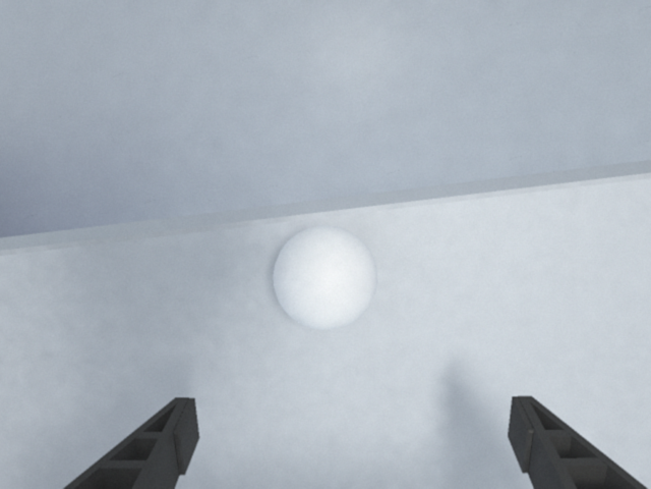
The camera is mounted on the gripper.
Ranking the spot at pixel (275, 358) and the spot at pixel (19, 68) by depth, the farther comes out as the spot at pixel (19, 68).
Ranking the spot at pixel (445, 327) and the spot at pixel (416, 160) by depth, the farther comes out as the spot at pixel (416, 160).
The distance between the camera and the spot at pixel (64, 340) comes out to 261mm.
The scene depth at the spot at pixel (586, 335) is 251mm.
The straight-line distance between the spot at pixel (64, 340) and the spot at pixel (19, 68) is 770mm.
